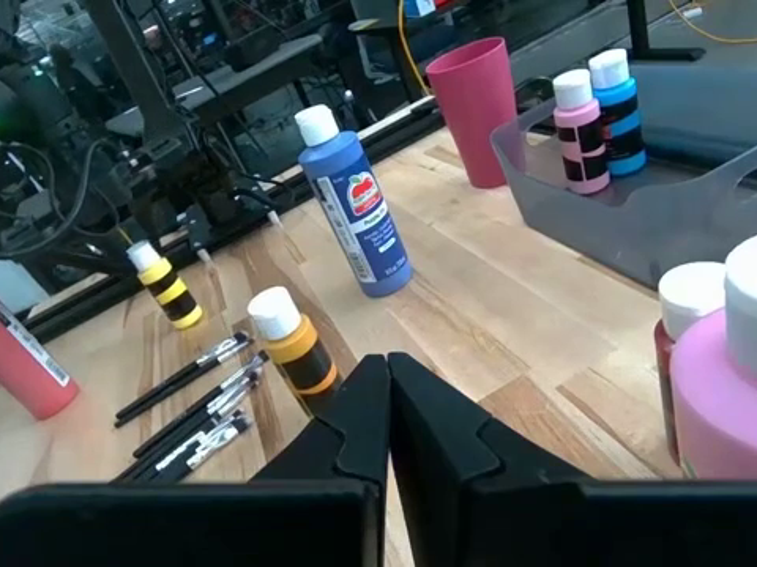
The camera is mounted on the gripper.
Does nudging the blue bottle seen at [331, 158] toward the left edge of the picture mean closing in on the red cup sideways?
no
Shifting the blue bottle seen at [331, 158] which way, left or right in the camera view, would widen the horizontal gap between it and the red cup?
left
